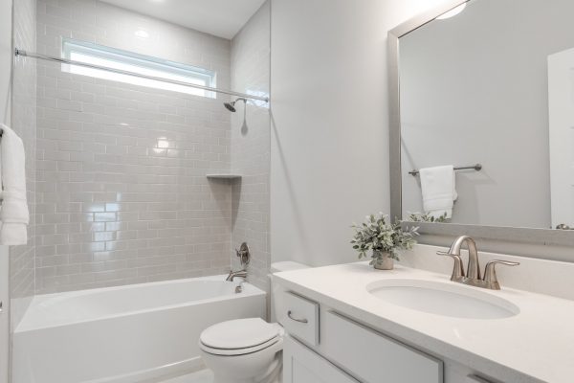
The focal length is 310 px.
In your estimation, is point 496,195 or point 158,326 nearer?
point 496,195

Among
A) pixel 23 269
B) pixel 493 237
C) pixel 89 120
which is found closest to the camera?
pixel 493 237

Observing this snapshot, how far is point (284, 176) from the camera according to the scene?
2.42 metres

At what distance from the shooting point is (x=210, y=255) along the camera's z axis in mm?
3209

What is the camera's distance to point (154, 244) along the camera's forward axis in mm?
2939

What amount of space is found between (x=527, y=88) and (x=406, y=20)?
0.67 meters

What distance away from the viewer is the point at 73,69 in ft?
8.62

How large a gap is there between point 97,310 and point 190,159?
155cm

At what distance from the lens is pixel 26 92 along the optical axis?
213 cm

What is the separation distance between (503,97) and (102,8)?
320cm

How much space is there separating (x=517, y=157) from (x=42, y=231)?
123 inches

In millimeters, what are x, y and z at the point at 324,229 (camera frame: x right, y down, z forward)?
(242, 242, 1979)

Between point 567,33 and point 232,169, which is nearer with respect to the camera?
point 567,33

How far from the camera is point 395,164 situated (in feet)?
4.85

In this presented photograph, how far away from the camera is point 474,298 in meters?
0.99

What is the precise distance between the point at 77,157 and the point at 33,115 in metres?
0.43

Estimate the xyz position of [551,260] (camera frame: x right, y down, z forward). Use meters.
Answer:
(0.81, 0.21, 0.95)

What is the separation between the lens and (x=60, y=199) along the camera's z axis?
2.56m

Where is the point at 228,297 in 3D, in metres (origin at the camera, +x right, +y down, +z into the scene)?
(-0.47, 0.84, 2.46)

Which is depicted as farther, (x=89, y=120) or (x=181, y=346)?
(x=89, y=120)

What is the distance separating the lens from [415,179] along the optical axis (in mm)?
1399

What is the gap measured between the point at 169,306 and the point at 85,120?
5.75ft

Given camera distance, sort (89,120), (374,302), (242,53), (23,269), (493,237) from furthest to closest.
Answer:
1. (242,53)
2. (89,120)
3. (23,269)
4. (493,237)
5. (374,302)
